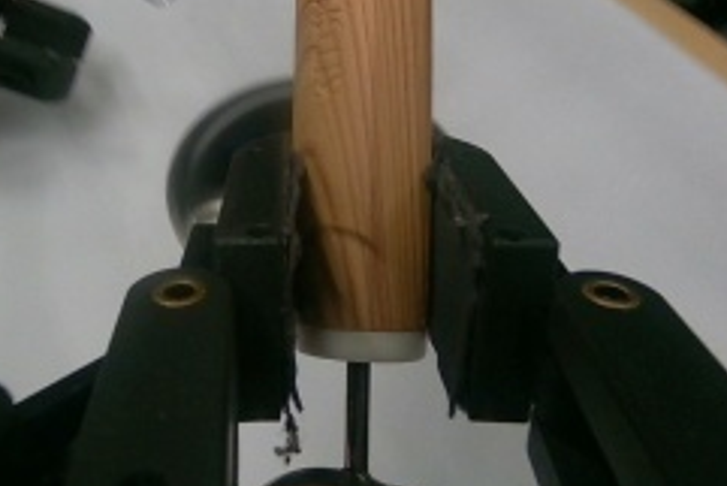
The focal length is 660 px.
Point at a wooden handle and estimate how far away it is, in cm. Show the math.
Pixel: (360, 89)
Endpoints: (297, 81), (429, 81)
Apparent size = 429 - 297 = 132 px
Actual size ≈ 2.0 cm
Depth = focal length × actual size / apparent size = 660 × 2.0 / 132 = 10.0 cm
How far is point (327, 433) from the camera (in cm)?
24.5
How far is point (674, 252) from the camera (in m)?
0.302
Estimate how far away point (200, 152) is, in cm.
33.1
